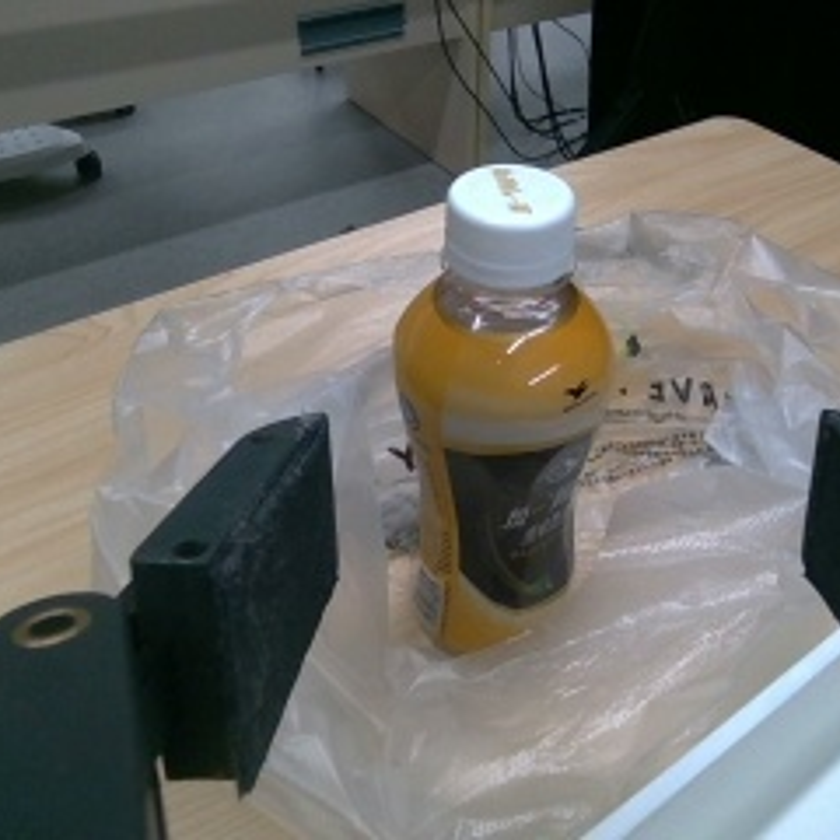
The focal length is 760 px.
Compare the depth of the bottle seen at (x=505, y=421) and the bag seen at (x=803, y=351); which is closer to the camera? Use a full sentence.

Weighing the bottle seen at (x=505, y=421) against the bag seen at (x=803, y=351) for camera distance, the nearer is the bottle.

Is the bottle seen at (x=505, y=421)'s width under 3 centimeters? True or false?

false

Now find how far the bottle seen at (x=505, y=421) is from the bag seen at (x=803, y=351). Use a full sentence.

The bag seen at (x=803, y=351) and the bottle seen at (x=505, y=421) sit about 18.7 centimeters from each other.

